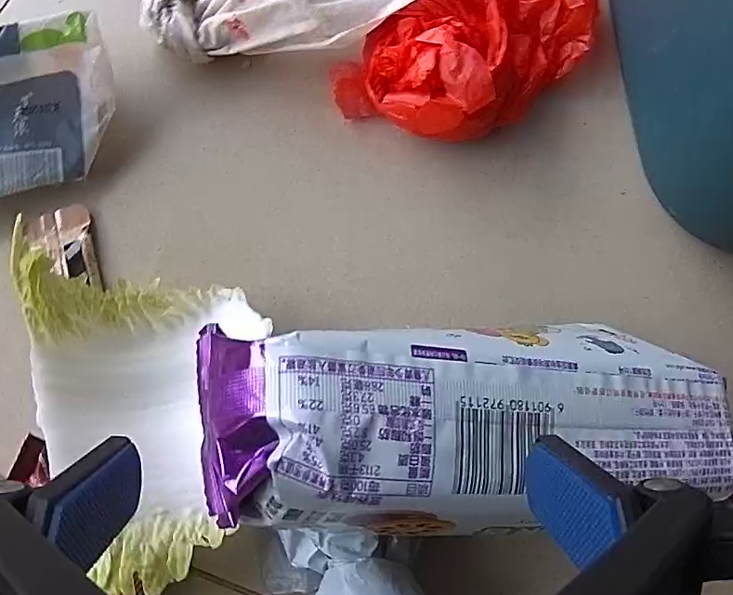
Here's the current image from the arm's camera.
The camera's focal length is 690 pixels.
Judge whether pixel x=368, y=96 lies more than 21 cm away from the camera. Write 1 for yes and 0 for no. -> 1
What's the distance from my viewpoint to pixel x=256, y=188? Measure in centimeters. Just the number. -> 27.5
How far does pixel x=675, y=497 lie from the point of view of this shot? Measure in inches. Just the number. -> 3.7
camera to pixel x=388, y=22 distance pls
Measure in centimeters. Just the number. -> 26.7
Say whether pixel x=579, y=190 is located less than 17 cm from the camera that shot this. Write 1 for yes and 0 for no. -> 0
